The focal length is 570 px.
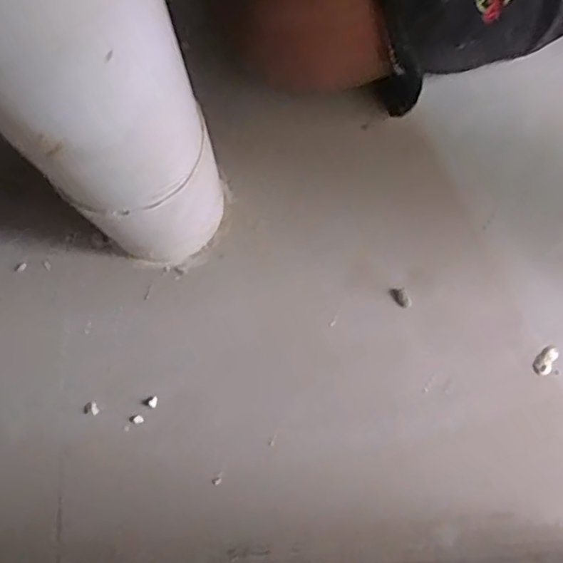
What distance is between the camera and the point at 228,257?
16.87 inches

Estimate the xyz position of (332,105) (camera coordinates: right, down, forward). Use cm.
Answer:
(3.9, -13.5, 44.3)

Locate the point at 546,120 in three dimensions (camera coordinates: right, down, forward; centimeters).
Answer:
(21.0, -12.8, 45.4)

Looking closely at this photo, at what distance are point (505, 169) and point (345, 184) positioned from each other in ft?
0.42

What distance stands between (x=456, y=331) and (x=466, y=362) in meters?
0.02

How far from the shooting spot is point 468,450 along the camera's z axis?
397 millimetres

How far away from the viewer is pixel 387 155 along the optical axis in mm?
451

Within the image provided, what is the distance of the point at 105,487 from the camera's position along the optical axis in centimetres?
38.6

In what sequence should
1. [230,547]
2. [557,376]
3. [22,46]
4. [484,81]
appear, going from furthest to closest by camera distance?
1. [484,81]
2. [557,376]
3. [230,547]
4. [22,46]

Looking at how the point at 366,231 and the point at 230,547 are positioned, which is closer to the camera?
the point at 230,547

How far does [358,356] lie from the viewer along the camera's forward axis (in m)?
0.41

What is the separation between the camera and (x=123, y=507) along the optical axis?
0.38 m

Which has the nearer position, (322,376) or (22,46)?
(22,46)

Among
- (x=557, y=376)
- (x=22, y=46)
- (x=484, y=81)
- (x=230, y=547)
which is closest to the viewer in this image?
(x=22, y=46)

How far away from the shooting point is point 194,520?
378 millimetres

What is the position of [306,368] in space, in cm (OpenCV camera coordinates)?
(1.8, 6.3, 41.4)

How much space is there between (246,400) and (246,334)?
0.05m

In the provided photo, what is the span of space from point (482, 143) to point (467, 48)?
0.276 feet

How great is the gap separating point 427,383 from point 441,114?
210mm

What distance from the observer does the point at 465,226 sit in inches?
17.38

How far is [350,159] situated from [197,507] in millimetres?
276

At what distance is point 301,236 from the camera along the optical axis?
436 millimetres

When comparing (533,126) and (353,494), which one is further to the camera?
(533,126)
